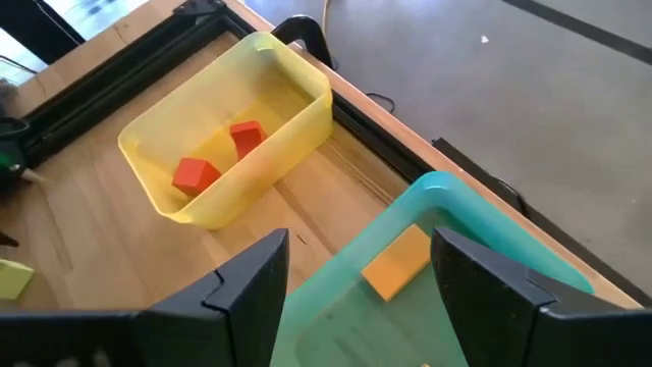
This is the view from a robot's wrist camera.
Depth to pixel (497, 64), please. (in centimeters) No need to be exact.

I'd estimate 142 cm.

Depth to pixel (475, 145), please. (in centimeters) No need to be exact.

I'd estimate 127 cm.

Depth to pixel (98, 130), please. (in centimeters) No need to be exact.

I'd estimate 43 cm.

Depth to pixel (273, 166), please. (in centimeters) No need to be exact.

I'd estimate 31 cm.

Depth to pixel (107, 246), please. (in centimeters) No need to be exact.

I'd estimate 35 cm.

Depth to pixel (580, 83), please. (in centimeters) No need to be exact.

I'd estimate 131 cm.

